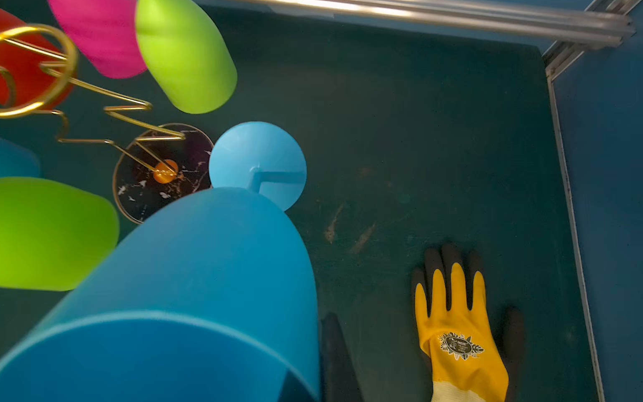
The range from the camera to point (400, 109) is 46.4 cm.
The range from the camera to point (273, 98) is 46.7 cm.
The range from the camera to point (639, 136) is 38.2 cm.
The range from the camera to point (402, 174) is 43.4 cm.
